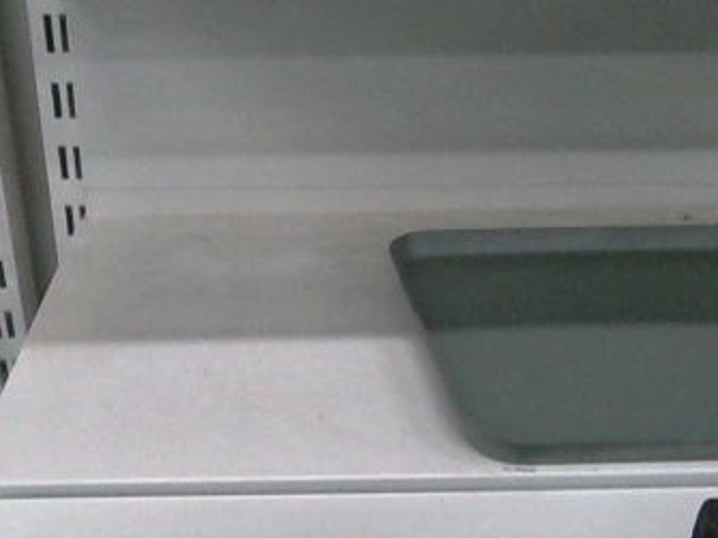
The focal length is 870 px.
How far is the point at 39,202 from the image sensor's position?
688 mm

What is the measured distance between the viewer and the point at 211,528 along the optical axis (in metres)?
0.38

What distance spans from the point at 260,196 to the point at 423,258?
0.513 ft

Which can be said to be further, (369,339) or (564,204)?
(564,204)

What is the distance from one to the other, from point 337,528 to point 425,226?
1.118 feet

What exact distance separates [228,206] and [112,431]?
308 mm

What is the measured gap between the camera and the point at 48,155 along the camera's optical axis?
65.7cm

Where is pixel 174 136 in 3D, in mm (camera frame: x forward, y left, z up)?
(668, 144, 103)

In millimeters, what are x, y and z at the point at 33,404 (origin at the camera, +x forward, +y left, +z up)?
(435, 171, -70)

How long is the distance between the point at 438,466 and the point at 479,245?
248mm

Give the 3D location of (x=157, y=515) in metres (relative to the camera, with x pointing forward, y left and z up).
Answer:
(0.375, 0.091, -0.111)

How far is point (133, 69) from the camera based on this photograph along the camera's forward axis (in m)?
0.64

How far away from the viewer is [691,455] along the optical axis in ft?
1.37

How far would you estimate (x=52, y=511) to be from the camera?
1.210ft

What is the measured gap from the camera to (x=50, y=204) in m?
0.69

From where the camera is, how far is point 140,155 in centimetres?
67.0

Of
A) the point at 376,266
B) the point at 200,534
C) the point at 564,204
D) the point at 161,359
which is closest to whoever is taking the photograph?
the point at 200,534

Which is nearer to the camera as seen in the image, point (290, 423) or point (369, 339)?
point (290, 423)

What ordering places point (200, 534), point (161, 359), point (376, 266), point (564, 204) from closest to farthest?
point (200, 534) → point (161, 359) → point (376, 266) → point (564, 204)

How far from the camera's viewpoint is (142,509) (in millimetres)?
374

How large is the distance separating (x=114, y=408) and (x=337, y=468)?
125mm

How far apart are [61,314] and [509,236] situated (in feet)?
1.02
